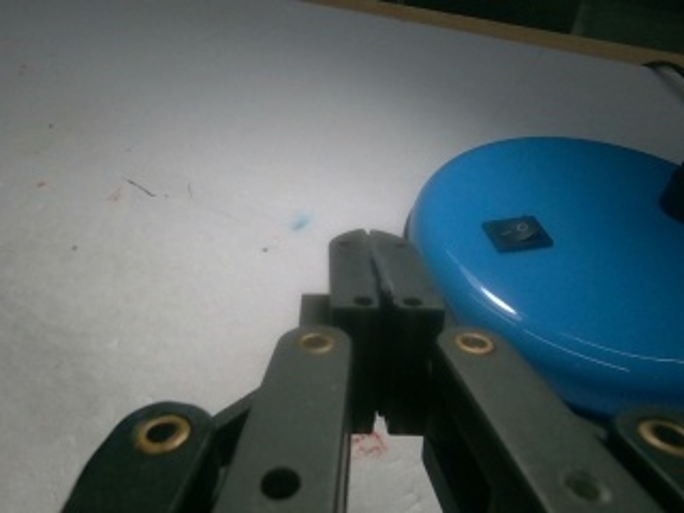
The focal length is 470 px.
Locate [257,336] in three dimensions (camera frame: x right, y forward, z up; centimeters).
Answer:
(-3.1, 17.0, -2.9)

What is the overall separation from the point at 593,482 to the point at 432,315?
0.109 ft

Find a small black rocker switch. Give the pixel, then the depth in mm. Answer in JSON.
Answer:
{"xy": [518, 234], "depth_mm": 170}

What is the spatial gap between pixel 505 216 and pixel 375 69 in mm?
201

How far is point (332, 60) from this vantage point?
348 mm

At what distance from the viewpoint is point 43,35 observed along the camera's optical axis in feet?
1.251

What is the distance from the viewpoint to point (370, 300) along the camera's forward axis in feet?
0.268

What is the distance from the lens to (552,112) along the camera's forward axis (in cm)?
29.0

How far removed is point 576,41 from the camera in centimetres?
41.5

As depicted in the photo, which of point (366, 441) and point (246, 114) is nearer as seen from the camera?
point (366, 441)

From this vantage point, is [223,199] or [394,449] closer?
[394,449]

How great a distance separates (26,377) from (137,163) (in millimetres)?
131

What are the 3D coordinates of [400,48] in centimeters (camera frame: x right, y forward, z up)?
(4.6, 36.6, 16.4)

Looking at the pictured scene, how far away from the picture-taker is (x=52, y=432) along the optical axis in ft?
0.469

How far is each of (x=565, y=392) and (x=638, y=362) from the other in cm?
2.2

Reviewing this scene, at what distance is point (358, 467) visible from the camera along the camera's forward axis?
136mm

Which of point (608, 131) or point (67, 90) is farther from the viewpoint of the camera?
point (67, 90)

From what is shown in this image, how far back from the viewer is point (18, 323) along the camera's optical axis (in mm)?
172
